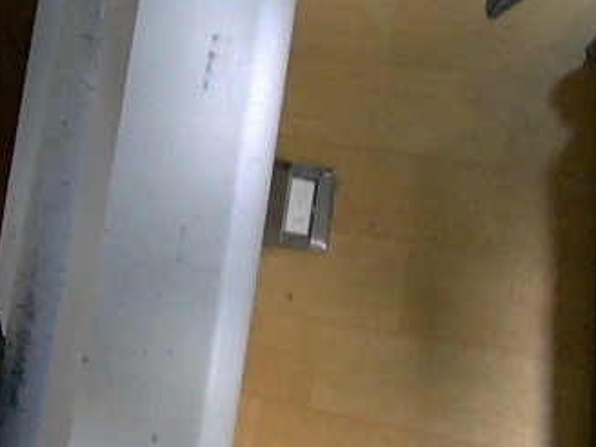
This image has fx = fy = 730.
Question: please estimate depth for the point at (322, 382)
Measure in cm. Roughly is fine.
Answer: About 99 cm.

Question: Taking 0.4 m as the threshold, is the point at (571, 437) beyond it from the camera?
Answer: Yes.

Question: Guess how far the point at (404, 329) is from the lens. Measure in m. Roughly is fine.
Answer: About 0.99 m.

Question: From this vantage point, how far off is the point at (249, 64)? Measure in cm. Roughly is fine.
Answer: About 27 cm.

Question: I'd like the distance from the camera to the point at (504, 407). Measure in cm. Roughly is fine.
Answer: About 96 cm.

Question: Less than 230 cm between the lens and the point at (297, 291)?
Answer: Yes.

